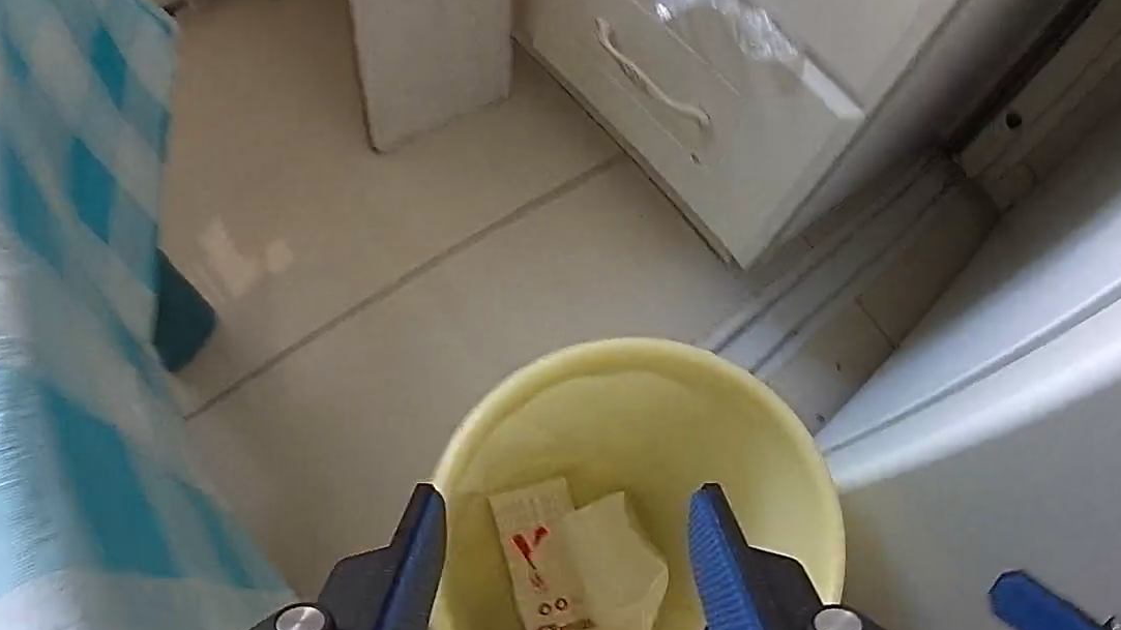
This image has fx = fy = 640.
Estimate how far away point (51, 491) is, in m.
0.115
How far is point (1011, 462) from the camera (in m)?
0.241
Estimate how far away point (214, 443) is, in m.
0.518
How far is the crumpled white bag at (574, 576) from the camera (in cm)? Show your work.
Real span ≈ 12.2 cm
Opposite edges: (512, 593), (657, 554)
Apparent span = √((657 − 512)² + (593 − 554)²) = 150 px
Depth = focal length × real span ÷ apparent span = 640 × 12.2 ÷ 150 = 52.1 cm
